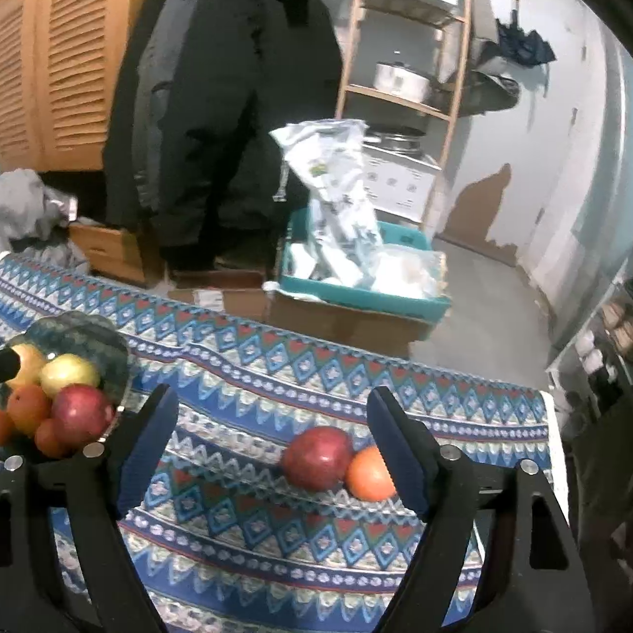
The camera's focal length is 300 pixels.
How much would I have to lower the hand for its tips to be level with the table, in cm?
20.8 centimetres

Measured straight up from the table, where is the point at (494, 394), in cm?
3.1 centimetres

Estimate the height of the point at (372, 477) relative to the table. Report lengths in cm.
4.4 centimetres

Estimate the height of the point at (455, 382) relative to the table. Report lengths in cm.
2.8 centimetres

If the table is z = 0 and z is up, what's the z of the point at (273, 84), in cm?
29.1 centimetres

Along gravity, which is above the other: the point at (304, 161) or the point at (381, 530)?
The point at (304, 161)

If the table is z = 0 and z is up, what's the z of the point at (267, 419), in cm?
0.0 centimetres

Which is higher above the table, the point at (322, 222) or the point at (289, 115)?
The point at (289, 115)

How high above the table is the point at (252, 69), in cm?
32.1 centimetres

